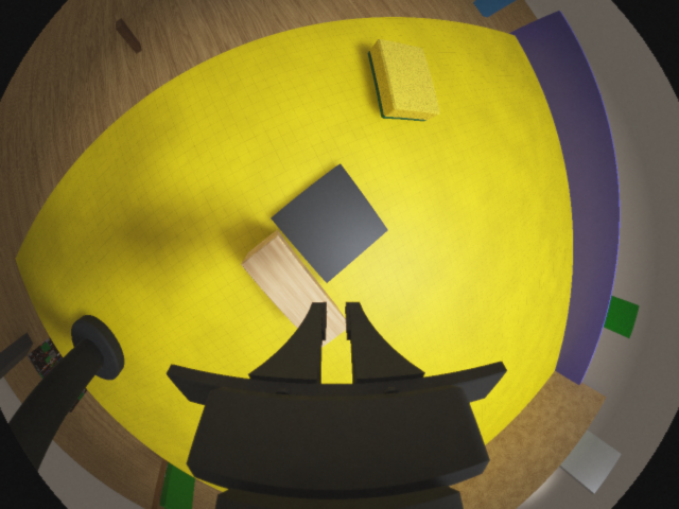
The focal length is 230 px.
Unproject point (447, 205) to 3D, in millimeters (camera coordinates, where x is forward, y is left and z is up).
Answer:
(258, -132, 60)

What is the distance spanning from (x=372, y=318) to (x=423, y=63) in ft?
0.991

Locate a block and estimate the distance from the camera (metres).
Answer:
[290, 283], 0.173 metres

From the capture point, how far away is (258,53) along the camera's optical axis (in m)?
0.167

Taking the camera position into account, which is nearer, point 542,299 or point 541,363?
point 542,299

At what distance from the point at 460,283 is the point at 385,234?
14.1 centimetres

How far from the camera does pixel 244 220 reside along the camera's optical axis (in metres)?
0.202

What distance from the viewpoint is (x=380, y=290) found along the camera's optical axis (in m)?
0.254

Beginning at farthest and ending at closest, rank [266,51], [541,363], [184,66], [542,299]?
[184,66] → [541,363] → [542,299] → [266,51]

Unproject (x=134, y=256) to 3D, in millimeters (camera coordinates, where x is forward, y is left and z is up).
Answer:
(173, 212, -2)

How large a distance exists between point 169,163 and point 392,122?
0.234 m

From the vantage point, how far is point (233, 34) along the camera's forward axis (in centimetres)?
67.4

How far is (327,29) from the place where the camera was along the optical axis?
177 millimetres

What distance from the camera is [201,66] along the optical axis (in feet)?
0.503

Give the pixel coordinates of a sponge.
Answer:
[402,82]

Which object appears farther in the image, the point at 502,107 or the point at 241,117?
the point at 502,107

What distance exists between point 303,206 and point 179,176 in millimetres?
127

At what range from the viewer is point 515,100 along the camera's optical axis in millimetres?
267

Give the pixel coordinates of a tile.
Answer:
(330,223)

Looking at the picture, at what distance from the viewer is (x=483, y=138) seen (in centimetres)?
25.8
